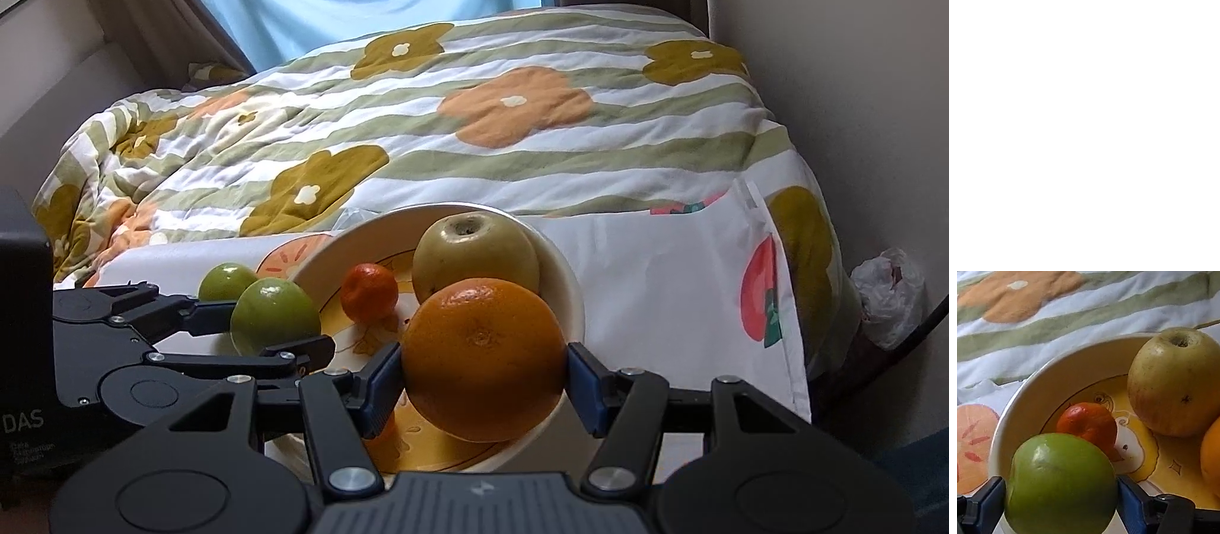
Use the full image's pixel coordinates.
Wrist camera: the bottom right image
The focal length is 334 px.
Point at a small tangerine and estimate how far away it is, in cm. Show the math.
Location: (1086, 423)
Edges: (1064, 411), (1116, 435)
Apparent size = sqrt((1116 - 1064)^2 + (435 - 411)^2) = 57 px
Real size ≈ 3.7 cm
Depth = focal length * real size / apparent size = 334 * 3.7 / 57 = 21.7 cm
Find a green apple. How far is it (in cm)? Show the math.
Location: (1060, 491)
Edges: (1006, 489), (1118, 493)
Apparent size = sqrt((1118 - 1006)^2 + (493 - 489)^2) = 112 px
Real size ≈ 4.5 cm
Depth = focal length * real size / apparent size = 334 * 4.5 / 112 = 13.4 cm
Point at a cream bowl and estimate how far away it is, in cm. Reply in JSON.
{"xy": [1036, 405], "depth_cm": 23.6}
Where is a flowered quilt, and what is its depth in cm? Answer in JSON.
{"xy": [977, 285], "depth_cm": 77.4}
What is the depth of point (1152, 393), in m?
0.197
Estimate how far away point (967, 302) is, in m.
0.723
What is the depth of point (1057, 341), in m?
0.604
